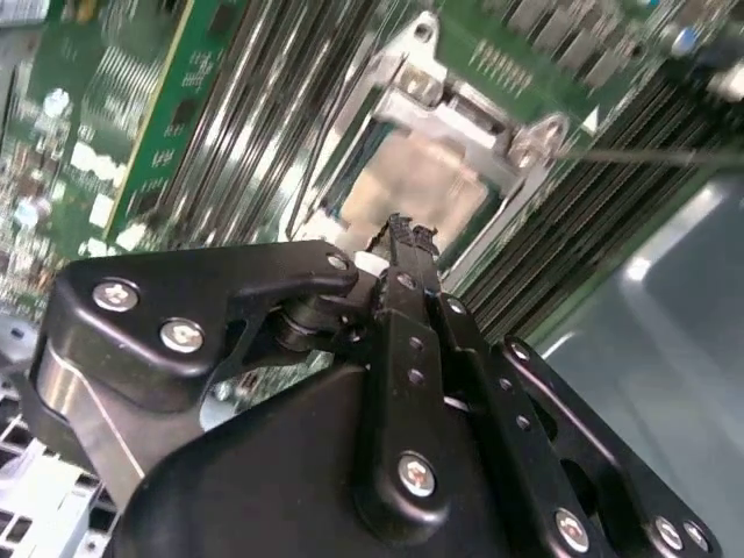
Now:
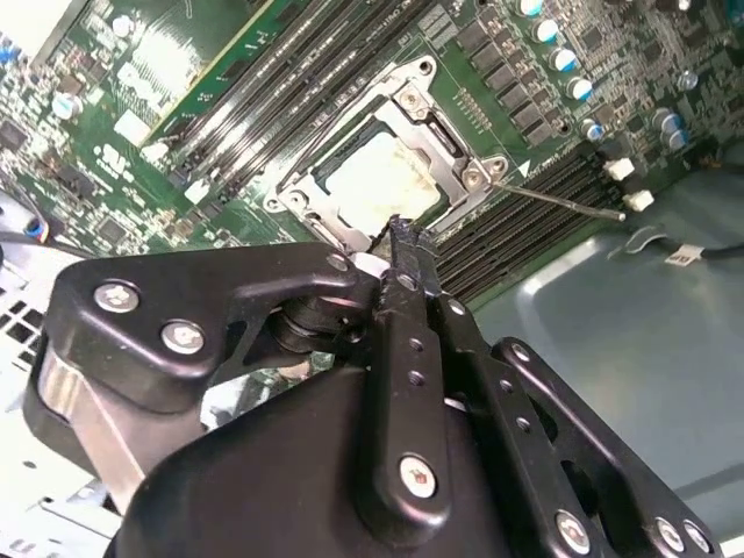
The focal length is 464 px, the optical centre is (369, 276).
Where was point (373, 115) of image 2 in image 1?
[373, 115]
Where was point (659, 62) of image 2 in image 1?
out of view
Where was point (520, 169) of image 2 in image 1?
[585, 124]
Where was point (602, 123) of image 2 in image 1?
[692, 25]
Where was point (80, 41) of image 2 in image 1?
[21, 135]
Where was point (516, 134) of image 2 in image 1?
[569, 79]
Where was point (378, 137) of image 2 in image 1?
[387, 141]
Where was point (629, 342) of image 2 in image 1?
out of view
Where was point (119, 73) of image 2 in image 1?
[72, 159]
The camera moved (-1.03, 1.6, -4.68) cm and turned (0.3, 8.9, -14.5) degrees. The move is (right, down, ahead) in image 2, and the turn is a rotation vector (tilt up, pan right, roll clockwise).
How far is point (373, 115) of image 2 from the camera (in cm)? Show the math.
Match in image 1: (373, 115)
Lens distortion: small
Corrected for the turn = (373, 115) rotated by (-0.3, -8.9, 14.5) degrees = (342, 114)
Disparity in x = 342 - 373 = -31 px
Pixels from centre = 342 - 369 = -27 px
Depth = (focal length · move right - pixels from centre · move ahead) / disparity = (464 · (-1.03) - (-27) · (-4.68)) / (-31) = (-477.92 - 126.36) / (-31) = -604.28 / (-31) = 19.5 cm
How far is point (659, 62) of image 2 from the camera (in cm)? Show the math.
Match in image 1: out of view, so can't triangulate
Depth by eye ≈ 19.1 cm
